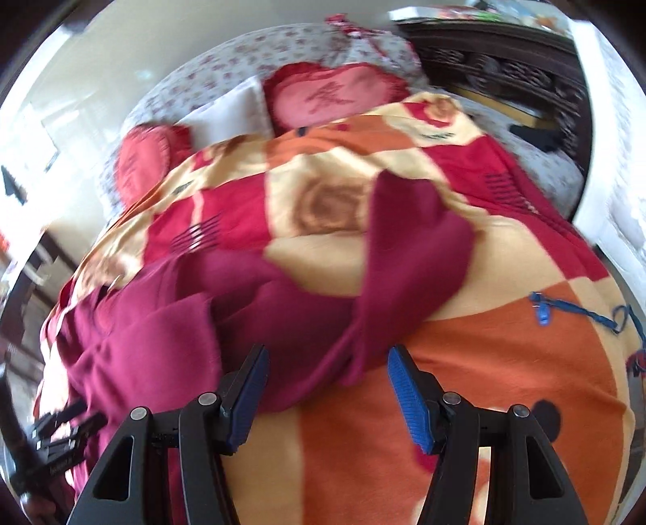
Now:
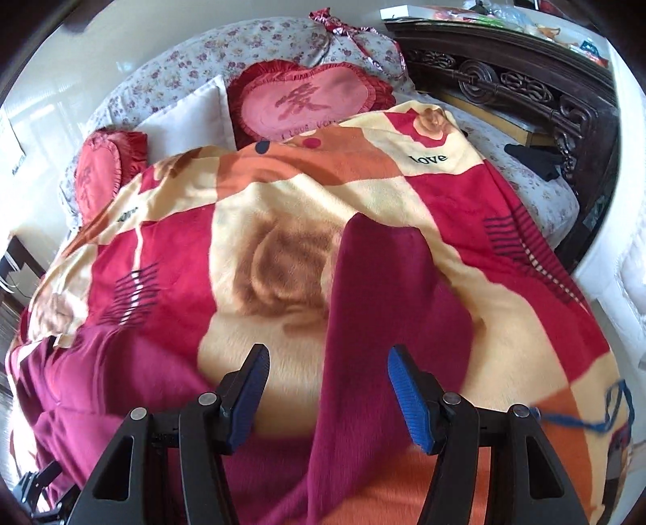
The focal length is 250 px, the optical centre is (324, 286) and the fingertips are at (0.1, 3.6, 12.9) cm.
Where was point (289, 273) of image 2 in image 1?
[333, 209]
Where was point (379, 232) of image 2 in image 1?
[400, 182]
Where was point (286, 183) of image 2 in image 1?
[325, 154]
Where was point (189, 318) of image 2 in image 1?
[251, 247]
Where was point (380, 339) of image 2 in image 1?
[402, 243]
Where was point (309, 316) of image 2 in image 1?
[350, 232]
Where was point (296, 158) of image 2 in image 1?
[332, 137]
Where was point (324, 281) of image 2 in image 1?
[360, 214]
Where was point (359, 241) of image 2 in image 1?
[384, 187]
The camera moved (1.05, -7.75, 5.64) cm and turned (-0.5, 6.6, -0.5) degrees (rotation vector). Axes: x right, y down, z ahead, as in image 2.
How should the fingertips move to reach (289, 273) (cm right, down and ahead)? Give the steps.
Match in image 1: (333, 209)
Lens distortion: small
Corrected for the turn = (333, 209) rotated by (0.5, -6.6, 0.5) degrees = (305, 206)
Shift in y = 206 - 273 = -67 px
Pixels from centre = 206 - 286 = -80 px
Depth = (focal length * move down - pixels from centre * move ahead) / shift = (250 * (-7.75) - (-80) * 5.64) / (-67) = (-1937.5 - (-451.2)) / (-67) = -1486.3 / (-67) = 22.2 cm
Right of the camera = (x - centre x) * depth / focal length = (289 - 324) * 22.2 / 250 = -3.1 cm
Down from the camera = (y - centre y) * depth / focal length = (273 - 286) * 22.2 / 250 = -1.2 cm
From the fingertips = (right, down, depth) - fingertips = (-3.1, -1.2, 22.2) - (0.1, 3.6, 12.9) = (-3.2, -4.8, 9.3) cm
Between the fingers? no
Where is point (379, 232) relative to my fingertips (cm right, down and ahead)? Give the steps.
Match in image 1: (400, 182)
Lens distortion: too large to triangulate
Estimated depth: about 21.9 cm
Right of the camera: about 5.0 cm
Down from the camera: about -4.9 cm
From the fingertips = (right, down, depth) - fingertips = (5.0, -4.9, 21.9) - (0.1, 3.6, 12.9) = (4.9, -8.5, 9.0) cm
Between the fingers? no
